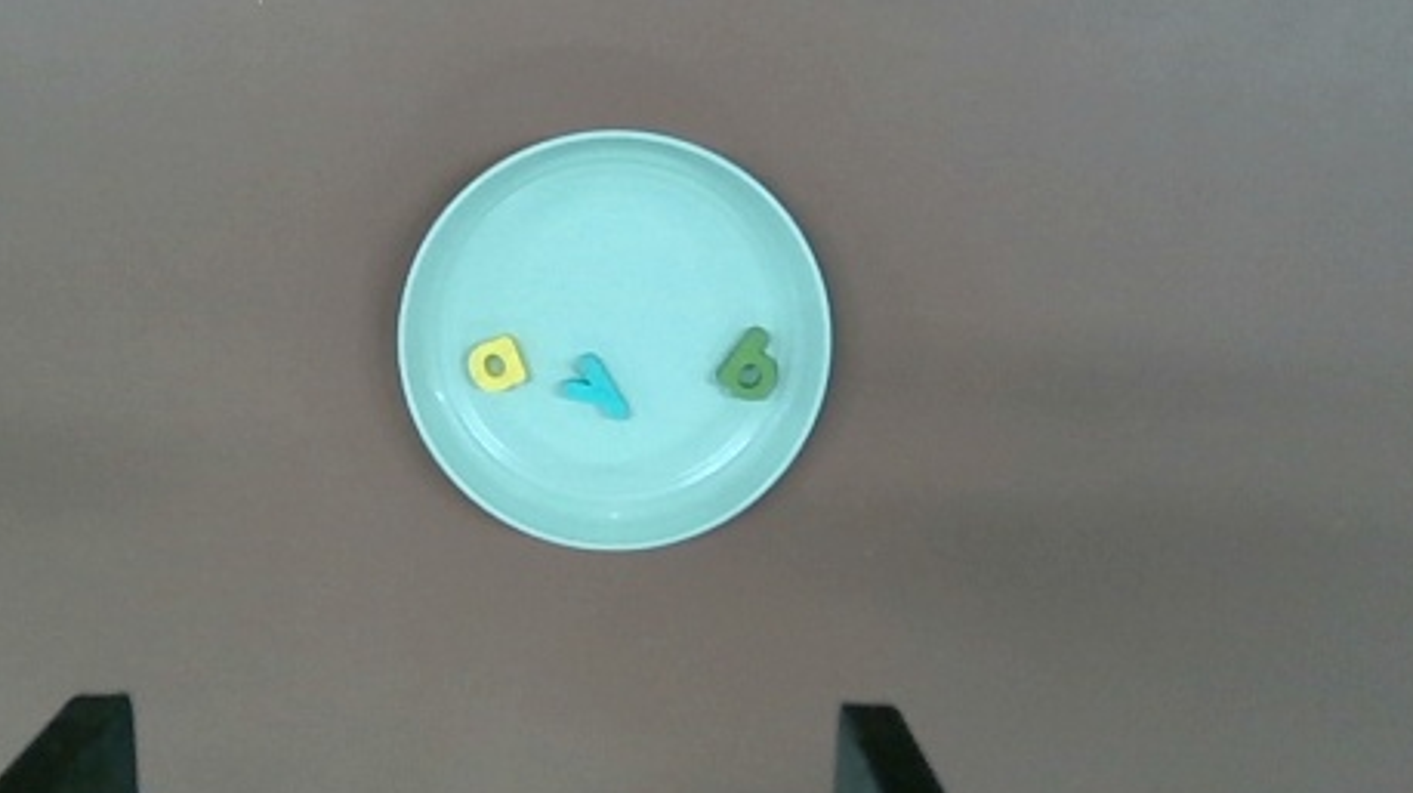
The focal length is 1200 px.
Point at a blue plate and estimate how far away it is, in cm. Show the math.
Location: (612, 328)
Edge pixels: (399, 339), (831, 339)
Apparent size = 831 - 399 = 432 px
Actual size ≈ 19.9 cm
Depth = focal length × actual size / apparent size = 1200 × 19.9 / 432 = 55.3 cm
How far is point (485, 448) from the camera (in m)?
0.58
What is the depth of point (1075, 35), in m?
0.54
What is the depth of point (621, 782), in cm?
61.8
